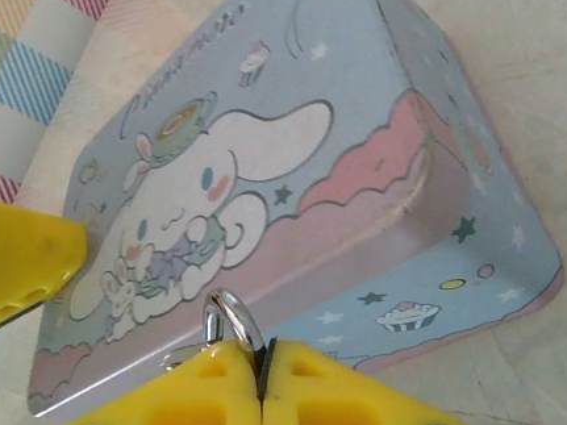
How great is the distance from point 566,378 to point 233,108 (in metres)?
0.117

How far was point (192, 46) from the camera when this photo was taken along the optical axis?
199 millimetres

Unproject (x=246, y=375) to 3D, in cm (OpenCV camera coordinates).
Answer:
(-0.6, 2.5, 8.0)

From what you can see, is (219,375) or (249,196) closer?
(219,375)

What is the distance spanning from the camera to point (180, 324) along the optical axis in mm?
137

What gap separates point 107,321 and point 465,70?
0.156 m

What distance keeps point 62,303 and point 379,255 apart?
0.140 metres

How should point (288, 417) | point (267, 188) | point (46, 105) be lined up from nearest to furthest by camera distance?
point (288, 417) → point (267, 188) → point (46, 105)

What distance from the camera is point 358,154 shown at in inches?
4.44

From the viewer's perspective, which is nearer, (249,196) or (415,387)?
(249,196)

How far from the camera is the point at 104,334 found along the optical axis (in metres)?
0.164

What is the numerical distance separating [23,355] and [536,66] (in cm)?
40.6

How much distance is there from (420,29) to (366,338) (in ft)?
0.314

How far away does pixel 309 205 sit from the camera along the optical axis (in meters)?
0.118

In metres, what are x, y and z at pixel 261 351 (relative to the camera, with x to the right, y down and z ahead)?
(-0.004, 0.023, 0.088)

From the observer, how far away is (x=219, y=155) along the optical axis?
0.508 feet

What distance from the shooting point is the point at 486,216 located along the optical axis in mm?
120

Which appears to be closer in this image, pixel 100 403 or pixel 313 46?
pixel 313 46

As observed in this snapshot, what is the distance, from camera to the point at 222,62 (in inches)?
6.90

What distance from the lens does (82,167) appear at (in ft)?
0.792

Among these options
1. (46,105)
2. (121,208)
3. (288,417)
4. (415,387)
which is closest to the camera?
(288,417)

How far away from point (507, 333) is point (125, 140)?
15.8 centimetres

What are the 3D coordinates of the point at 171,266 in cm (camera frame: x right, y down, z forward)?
(-3.3, 1.6, 15.1)
